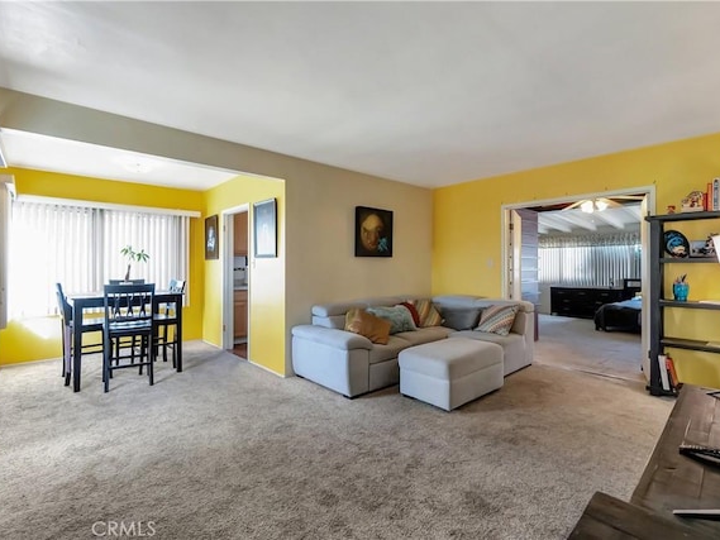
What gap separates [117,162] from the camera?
4.20 m

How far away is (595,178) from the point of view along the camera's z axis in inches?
161

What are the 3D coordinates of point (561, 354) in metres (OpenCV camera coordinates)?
(2.73, 1.16, 5.06)

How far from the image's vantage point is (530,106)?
9.24 ft

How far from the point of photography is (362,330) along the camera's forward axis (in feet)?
12.2

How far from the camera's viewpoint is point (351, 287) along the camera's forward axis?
463 centimetres

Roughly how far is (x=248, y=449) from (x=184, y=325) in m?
3.93

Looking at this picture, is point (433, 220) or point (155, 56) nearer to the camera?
point (155, 56)

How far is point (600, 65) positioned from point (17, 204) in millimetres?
6074

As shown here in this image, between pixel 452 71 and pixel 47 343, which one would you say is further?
pixel 47 343

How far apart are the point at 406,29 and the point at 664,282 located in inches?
140

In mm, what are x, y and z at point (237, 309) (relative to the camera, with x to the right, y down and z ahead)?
(-1917, 611, 5619)

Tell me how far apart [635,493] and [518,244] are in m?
4.59

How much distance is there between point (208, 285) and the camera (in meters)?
5.76

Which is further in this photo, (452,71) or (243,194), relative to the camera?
(243,194)

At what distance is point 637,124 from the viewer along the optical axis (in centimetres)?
319

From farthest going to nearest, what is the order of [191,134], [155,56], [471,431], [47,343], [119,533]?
1. [47,343]
2. [191,134]
3. [471,431]
4. [155,56]
5. [119,533]

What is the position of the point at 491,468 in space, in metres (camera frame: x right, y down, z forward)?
(0.78, 1.19, 2.20)

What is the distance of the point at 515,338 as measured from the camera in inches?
164

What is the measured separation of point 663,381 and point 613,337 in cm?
341

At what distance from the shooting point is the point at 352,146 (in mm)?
3679

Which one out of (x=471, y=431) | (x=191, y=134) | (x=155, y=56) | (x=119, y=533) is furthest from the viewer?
(x=191, y=134)

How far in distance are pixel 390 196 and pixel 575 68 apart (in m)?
2.98
